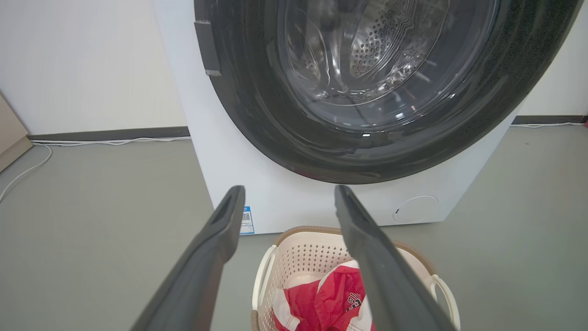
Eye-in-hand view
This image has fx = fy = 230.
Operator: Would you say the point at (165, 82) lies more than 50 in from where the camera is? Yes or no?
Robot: No.
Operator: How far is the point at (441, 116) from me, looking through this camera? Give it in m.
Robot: Its depth is about 0.358 m.
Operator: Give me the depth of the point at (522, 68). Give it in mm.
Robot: I'd estimate 300 mm.
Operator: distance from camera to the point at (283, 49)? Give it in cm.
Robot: Maybe 31.3 cm.
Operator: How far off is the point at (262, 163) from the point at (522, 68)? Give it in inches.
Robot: It comes to 16.7 in.
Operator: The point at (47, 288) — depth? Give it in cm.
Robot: The camera is 48.6 cm from the point at (47, 288).
